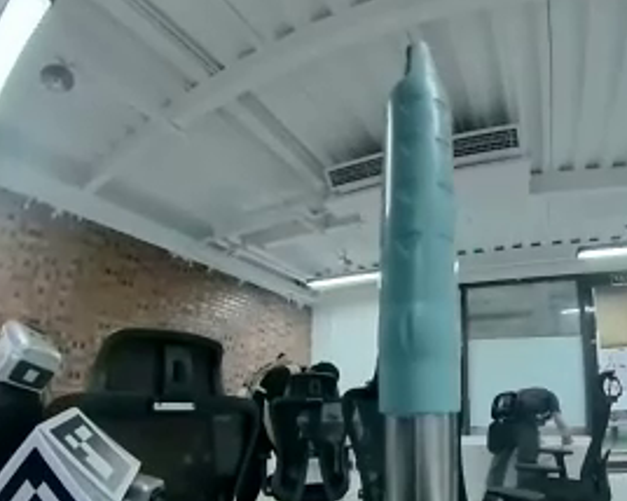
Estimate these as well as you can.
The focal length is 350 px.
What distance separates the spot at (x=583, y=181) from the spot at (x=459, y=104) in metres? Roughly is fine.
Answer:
1.3 meters.
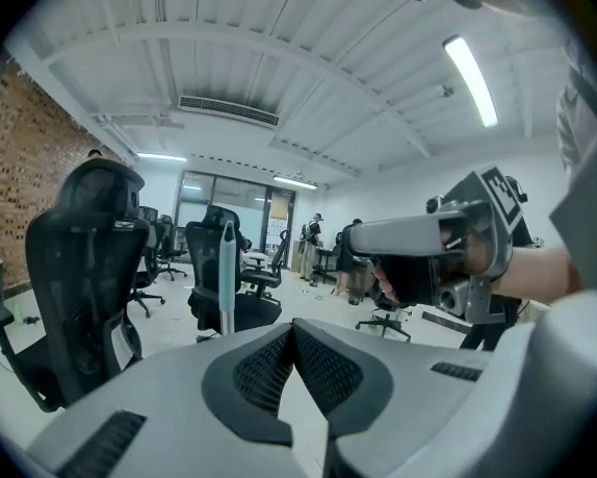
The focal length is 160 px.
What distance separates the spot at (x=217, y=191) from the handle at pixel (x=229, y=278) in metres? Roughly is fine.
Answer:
4.6 meters.
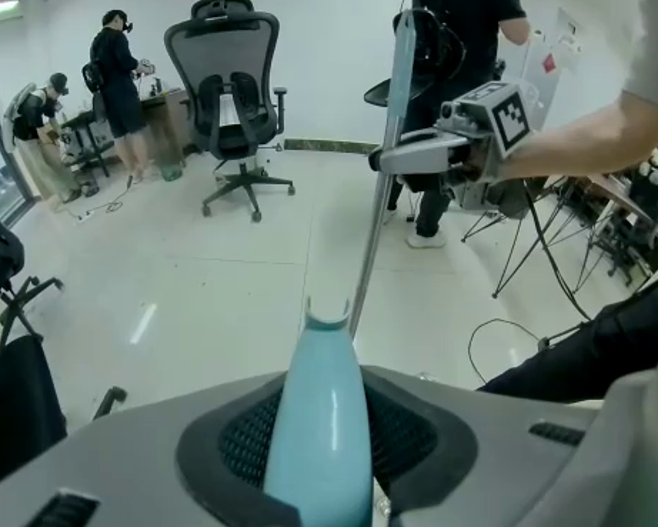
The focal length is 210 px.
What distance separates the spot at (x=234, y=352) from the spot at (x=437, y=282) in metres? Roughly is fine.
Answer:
1.0 meters.
